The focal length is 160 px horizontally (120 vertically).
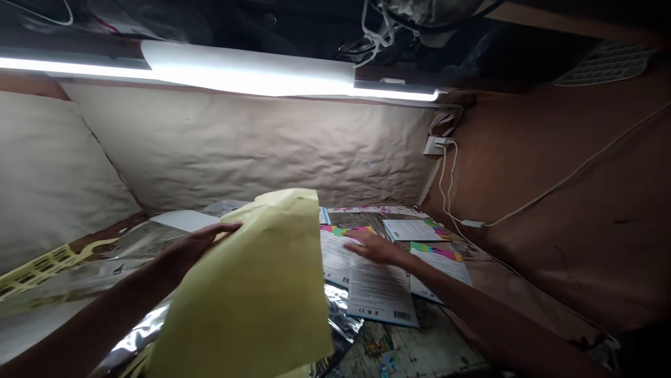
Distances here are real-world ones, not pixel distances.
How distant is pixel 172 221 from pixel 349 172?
26.45 inches

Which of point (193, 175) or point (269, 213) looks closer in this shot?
point (269, 213)

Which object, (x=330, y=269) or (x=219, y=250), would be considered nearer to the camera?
(x=219, y=250)

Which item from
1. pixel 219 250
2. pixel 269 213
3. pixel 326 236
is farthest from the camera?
pixel 326 236

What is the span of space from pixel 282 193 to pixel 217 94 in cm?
42.0

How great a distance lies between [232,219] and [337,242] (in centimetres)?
31.3

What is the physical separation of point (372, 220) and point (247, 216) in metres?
0.52

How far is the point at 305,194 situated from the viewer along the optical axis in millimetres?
337

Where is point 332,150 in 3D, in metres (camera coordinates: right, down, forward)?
(0.015, -0.187, 0.599)

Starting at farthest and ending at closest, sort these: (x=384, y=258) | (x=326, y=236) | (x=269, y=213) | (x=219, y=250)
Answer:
(x=326, y=236)
(x=384, y=258)
(x=269, y=213)
(x=219, y=250)

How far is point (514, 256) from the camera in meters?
0.46

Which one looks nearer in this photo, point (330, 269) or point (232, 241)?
point (232, 241)

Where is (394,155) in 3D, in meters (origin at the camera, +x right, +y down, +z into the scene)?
(0.264, -0.173, 0.652)

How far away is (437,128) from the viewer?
2.093 ft

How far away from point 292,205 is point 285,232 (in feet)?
0.22

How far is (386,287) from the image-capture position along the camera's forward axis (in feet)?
1.23

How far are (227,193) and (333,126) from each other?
52.6 centimetres

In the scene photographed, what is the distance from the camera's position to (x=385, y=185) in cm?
74.3

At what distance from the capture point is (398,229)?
1.978ft

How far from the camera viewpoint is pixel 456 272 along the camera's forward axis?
0.43 meters

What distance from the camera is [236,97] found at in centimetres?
44.9

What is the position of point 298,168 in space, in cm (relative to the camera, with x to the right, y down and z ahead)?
(-11.2, -10.1, 62.5)

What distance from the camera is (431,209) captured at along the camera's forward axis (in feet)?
2.45
